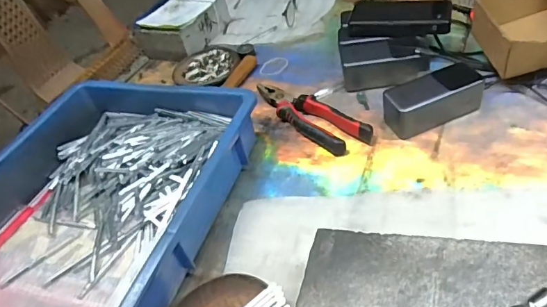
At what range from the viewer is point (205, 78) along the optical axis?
72.4 centimetres

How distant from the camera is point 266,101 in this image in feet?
2.14

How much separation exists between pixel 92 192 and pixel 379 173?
0.36 meters

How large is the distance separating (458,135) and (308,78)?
27.4cm

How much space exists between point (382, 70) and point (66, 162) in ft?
1.49

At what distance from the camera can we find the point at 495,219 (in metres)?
0.43

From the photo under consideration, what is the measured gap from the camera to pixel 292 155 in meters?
0.57

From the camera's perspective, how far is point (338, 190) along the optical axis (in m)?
0.51

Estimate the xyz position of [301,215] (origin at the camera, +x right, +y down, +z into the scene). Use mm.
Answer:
(35, 70, 495)

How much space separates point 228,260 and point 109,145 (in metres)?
0.25

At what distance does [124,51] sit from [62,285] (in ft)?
2.54

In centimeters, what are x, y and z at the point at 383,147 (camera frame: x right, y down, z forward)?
(14.3, -0.8, 53.6)

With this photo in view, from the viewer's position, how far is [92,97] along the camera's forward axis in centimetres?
66.1

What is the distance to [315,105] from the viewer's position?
0.61m

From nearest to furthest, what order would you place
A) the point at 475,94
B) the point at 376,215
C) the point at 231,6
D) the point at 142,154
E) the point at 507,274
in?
the point at 507,274 → the point at 376,215 → the point at 475,94 → the point at 142,154 → the point at 231,6

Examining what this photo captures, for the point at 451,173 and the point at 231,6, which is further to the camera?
the point at 231,6

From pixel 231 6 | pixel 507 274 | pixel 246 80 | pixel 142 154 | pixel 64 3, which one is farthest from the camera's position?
pixel 64 3

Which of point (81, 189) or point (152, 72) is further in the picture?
point (152, 72)

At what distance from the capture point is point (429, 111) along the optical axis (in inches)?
20.20

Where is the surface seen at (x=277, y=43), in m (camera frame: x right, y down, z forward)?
(0.010, -0.198, 0.759)

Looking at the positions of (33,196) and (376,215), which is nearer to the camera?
(376,215)

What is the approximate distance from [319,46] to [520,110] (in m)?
0.36

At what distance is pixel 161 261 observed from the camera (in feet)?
1.37
